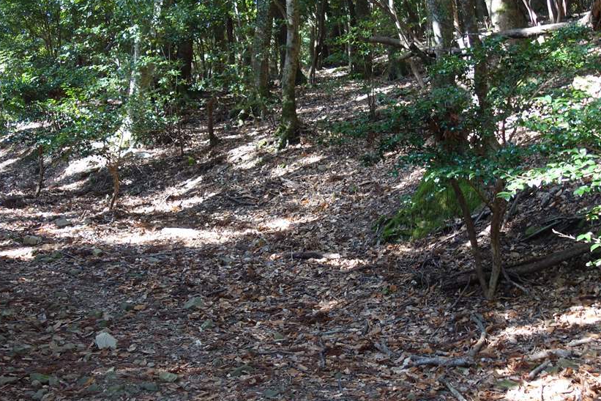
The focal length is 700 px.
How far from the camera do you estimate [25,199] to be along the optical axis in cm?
1432

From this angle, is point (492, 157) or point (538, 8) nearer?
point (492, 157)

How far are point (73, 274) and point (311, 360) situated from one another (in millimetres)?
3962

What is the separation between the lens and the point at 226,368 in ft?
21.0

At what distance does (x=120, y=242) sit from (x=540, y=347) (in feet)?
22.4

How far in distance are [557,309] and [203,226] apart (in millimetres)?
6426

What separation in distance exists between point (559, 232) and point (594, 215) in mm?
843

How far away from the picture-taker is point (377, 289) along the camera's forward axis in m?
8.01

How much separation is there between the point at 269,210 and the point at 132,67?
4.63 metres

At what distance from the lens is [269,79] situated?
62.8 feet

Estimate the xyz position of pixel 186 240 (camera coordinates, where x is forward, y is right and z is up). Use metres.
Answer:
(10.86, -1.76, -0.62)

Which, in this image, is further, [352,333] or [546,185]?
[546,185]

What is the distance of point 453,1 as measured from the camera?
9226mm

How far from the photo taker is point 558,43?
6.31 m

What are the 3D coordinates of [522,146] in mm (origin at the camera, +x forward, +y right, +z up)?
(6008, 1913, 462)

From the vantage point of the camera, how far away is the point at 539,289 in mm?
6972

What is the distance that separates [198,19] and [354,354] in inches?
424

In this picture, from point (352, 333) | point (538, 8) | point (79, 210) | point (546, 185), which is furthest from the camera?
point (538, 8)

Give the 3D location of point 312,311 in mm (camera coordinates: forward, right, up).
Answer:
(7749, 131, -1212)

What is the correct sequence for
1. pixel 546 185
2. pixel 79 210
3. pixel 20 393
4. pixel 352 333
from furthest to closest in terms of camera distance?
pixel 79 210
pixel 546 185
pixel 352 333
pixel 20 393

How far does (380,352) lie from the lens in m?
6.55

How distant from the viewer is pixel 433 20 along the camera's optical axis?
28.9 feet

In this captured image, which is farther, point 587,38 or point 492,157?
point 587,38
